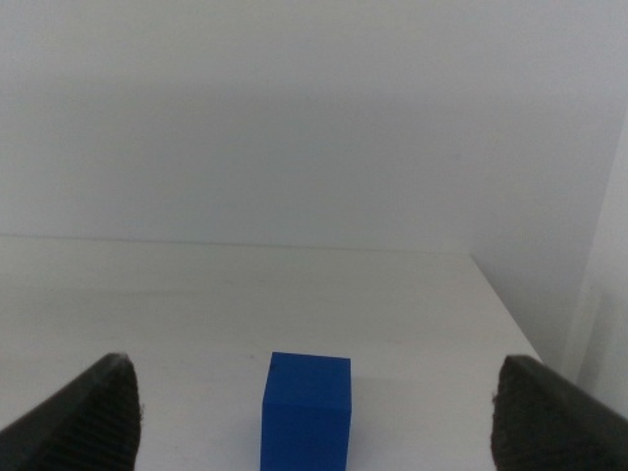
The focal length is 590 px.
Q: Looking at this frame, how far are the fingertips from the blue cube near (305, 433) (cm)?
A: 22.5
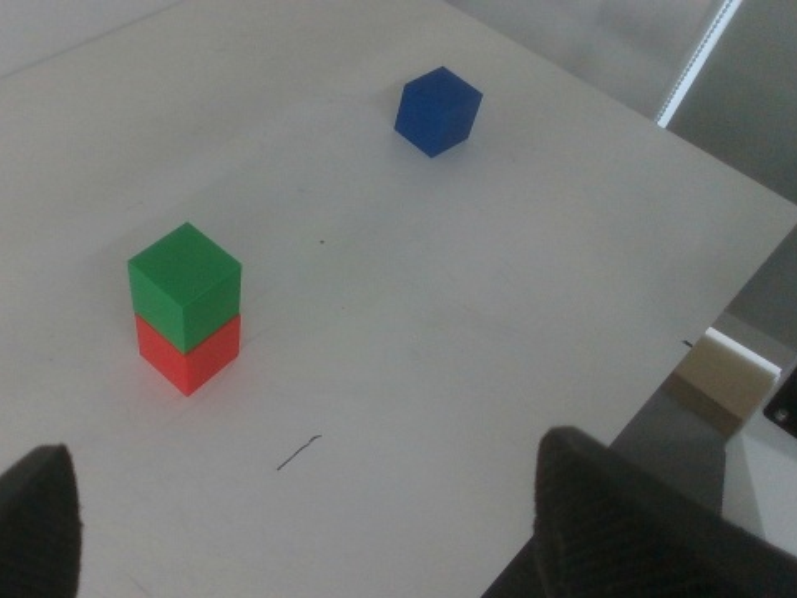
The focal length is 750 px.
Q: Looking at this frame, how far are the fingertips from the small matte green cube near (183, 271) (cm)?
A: 35.0
